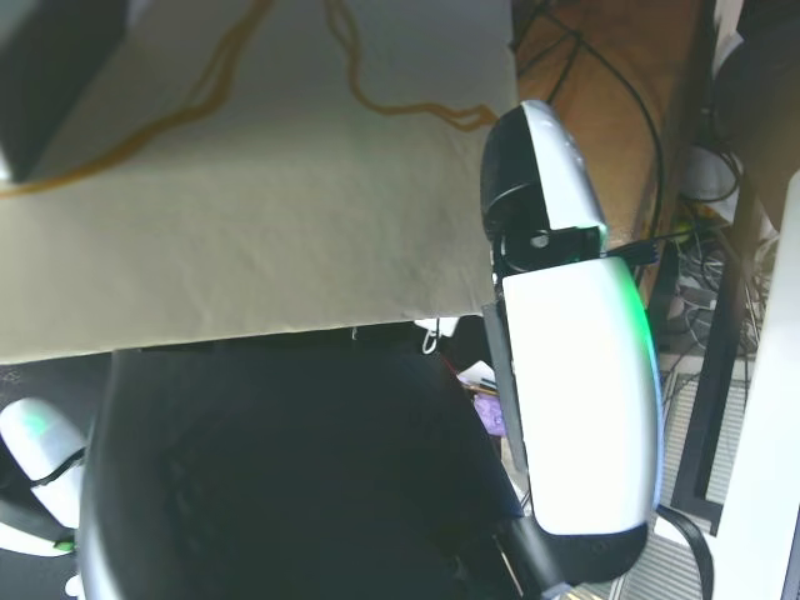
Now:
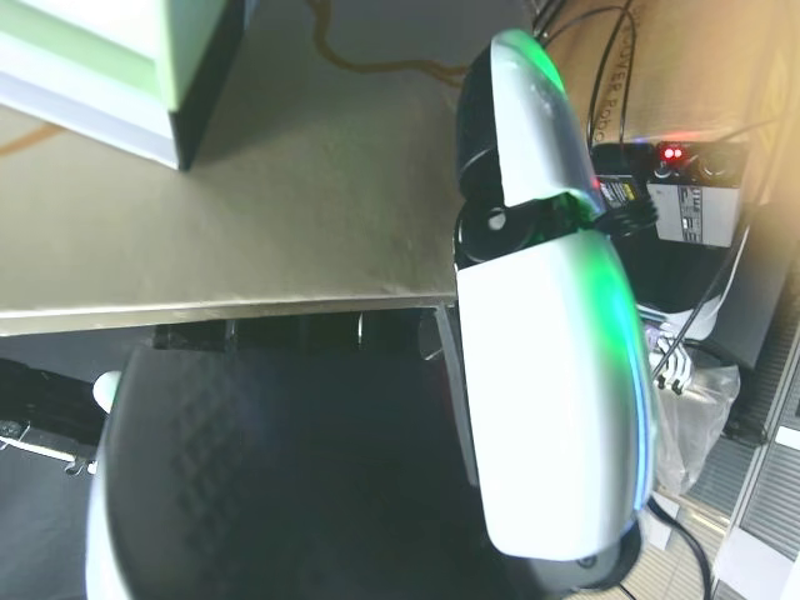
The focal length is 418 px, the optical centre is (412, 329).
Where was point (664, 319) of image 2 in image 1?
hidden
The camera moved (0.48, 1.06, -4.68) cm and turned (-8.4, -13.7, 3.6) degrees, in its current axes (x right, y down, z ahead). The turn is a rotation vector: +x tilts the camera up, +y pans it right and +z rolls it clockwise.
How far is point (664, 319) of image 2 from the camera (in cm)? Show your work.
Same point in image 1: hidden, so can't triangulate
Depth by eye ≈ 71.9 cm
